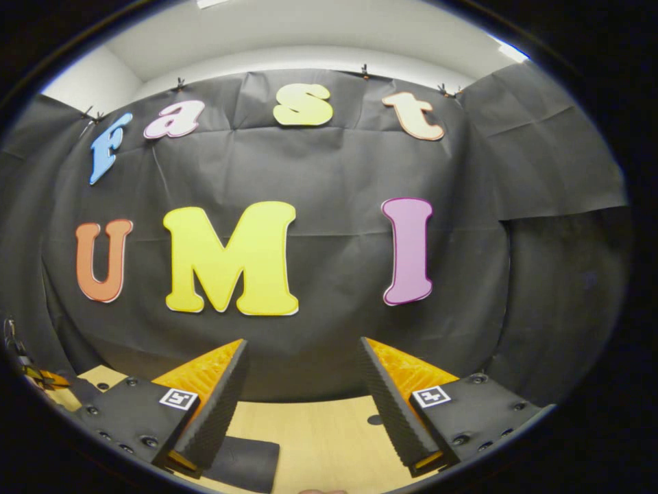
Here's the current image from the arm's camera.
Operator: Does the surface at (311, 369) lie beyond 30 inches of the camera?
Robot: no
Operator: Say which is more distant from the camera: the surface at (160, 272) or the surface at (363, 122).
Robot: surface at (363, 122)
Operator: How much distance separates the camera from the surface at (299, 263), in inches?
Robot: 22.1
